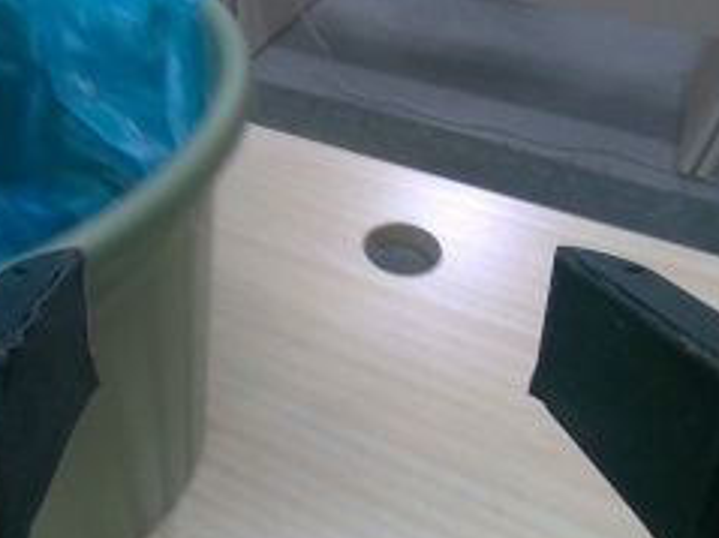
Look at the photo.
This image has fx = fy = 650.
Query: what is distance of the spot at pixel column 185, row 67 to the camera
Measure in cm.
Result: Roughly 21.7 centimetres.
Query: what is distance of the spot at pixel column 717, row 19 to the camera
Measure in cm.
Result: Roughly 139.0 centimetres.
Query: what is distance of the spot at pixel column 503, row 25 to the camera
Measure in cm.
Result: Roughly 210.2 centimetres.
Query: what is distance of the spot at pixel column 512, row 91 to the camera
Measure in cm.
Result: Roughly 181.4 centimetres.
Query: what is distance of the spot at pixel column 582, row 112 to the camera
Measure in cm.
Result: Roughly 176.9 centimetres.
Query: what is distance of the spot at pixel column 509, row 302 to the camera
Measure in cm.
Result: Roughly 41.0 centimetres.
